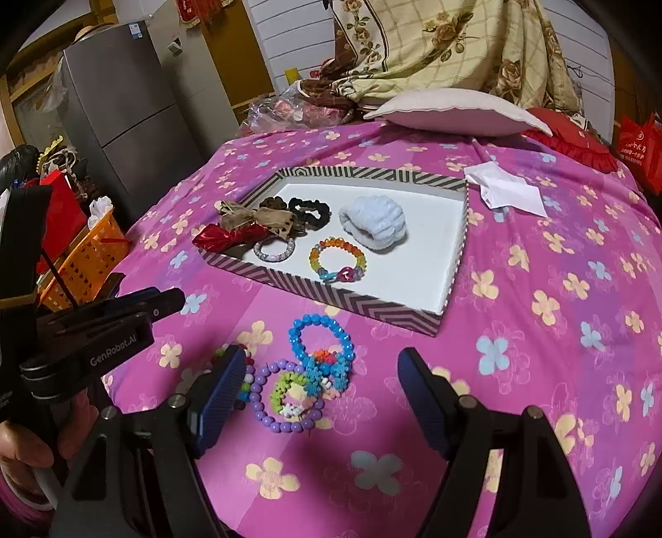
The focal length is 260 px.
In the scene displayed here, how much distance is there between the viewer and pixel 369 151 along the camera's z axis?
1.608 feet

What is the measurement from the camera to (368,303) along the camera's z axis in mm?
210

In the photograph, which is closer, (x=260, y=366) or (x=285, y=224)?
(x=260, y=366)

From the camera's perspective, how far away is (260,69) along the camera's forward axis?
0.964 metres

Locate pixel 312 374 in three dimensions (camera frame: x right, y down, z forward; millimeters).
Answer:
(-6, 72, 190)

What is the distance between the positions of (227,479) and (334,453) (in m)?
0.097

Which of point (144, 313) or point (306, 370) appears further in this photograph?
point (306, 370)

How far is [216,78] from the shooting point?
1099 mm

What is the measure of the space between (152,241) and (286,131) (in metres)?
0.604

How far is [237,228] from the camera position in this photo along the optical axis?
1.131 ft

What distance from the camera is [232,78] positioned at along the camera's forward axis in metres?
1.036

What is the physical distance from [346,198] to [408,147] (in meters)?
0.244

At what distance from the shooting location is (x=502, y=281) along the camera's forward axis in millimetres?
211

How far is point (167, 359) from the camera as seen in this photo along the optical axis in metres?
0.258

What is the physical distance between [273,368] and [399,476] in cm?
14.1

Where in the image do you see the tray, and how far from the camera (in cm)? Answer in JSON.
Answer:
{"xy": [344, 300], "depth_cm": 22.9}

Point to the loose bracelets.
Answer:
(306, 373)

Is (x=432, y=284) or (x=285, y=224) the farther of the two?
(x=285, y=224)

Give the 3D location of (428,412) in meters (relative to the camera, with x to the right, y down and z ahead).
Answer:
(0.039, 0.047, 0.077)
